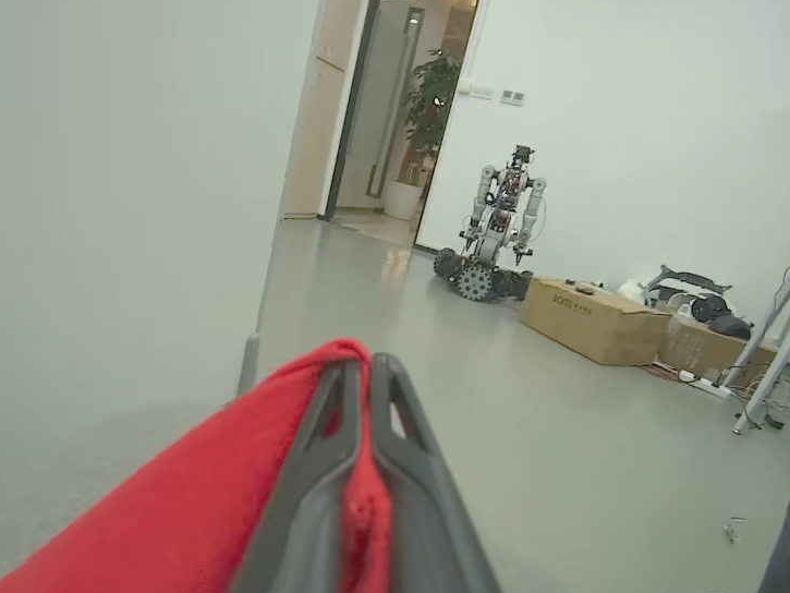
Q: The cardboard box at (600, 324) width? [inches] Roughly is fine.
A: 12 inches
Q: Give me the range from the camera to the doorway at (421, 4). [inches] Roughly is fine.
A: 162 inches
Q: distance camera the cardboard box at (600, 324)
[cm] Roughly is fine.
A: 238 centimetres
